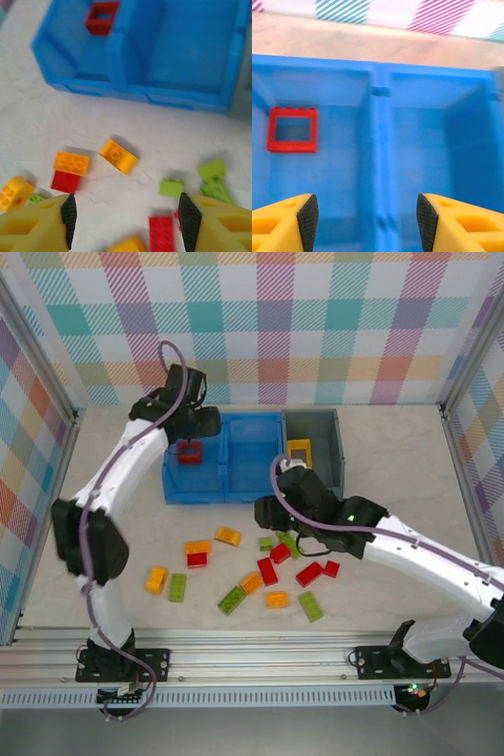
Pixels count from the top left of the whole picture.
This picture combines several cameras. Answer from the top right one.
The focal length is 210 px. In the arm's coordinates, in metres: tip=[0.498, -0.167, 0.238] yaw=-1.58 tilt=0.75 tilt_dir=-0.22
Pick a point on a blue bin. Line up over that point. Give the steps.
Blue bin: pixel (379, 131)
Where the gripper would land: (338, 192)
Offset right in the image ~ 0.034 m
Offset up in the image ~ 0.062 m
Image right, in the arm's axes = (cos(yaw), sin(yaw)) = (cos(-1.58), sin(-1.58)) = (-0.009, -1.000)
Image up, in the arm's axes = (-sin(yaw), cos(yaw)) = (1.000, -0.009)
Move = offset right * image right + offset up * image up = 0.034 * (-0.009, -1.000) + 0.062 * (1.000, -0.009) = (0.062, -0.035) m
Goal = tip + move = (0.498, -0.167) + (0.062, -0.035) = (0.560, -0.202) m
Distance to move = sqrt(0.062**2 + (-0.035)**2) = 0.071 m
Lined up already (within 0.02 m)? 0.071 >= 0.02, so no
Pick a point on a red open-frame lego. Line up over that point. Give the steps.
Red open-frame lego: pixel (292, 129)
Where the gripper would land: (338, 192)
Offset right in the image ~ -0.070 m
Offset up in the image ~ 0.089 m
Image right, in the arm's axes = (cos(yaw), sin(yaw)) = (cos(-1.58), sin(-1.58)) = (-0.009, -1.000)
Image up, in the arm's axes = (-sin(yaw), cos(yaw)) = (1.000, -0.009)
Move = offset right * image right + offset up * image up = -0.070 * (-0.009, -1.000) + 0.089 * (1.000, -0.009) = (0.090, 0.069) m
Goal = tip + move = (0.498, -0.167) + (0.090, 0.069) = (0.588, -0.098) m
Distance to move = sqrt(0.090**2 + 0.069**2) = 0.113 m
Lined up already (within 0.02 m)? 0.113 >= 0.02, so no
